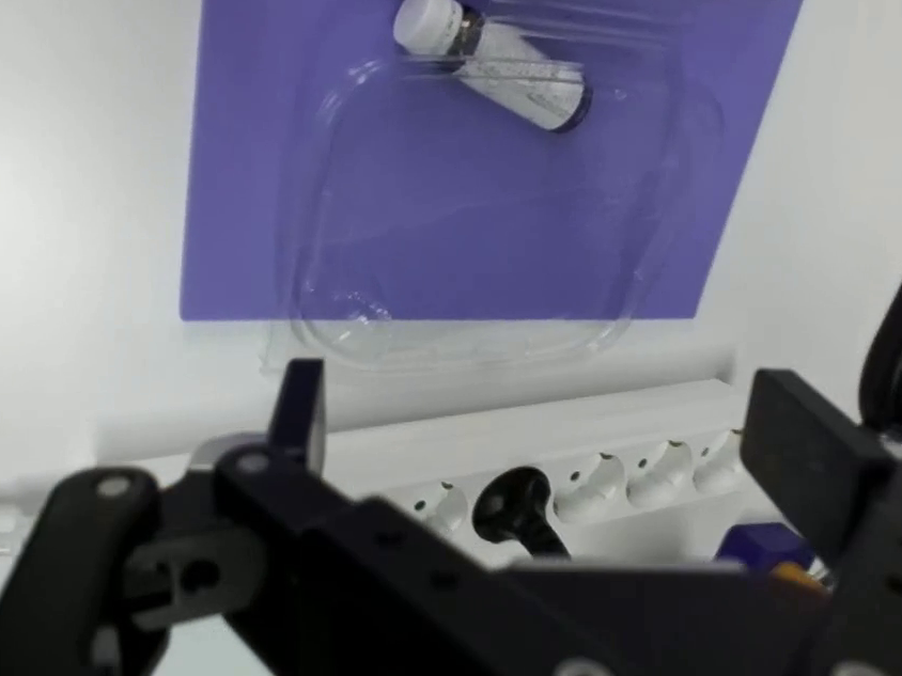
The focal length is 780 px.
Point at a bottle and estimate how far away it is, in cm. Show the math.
Position in the image: (538, 87)
Opposite edges: (400, 5), (587, 112)
Span in pixels = sqrt((587 - 400)^2 + (112 - 5)^2) = 215 px
True span ≈ 8.2 cm
Depth = focal length * true span / span in pixels = 780 * 8.2 / 215 = 29.7 cm
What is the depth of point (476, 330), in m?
0.356
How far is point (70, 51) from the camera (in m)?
0.242
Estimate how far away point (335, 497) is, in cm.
10.5
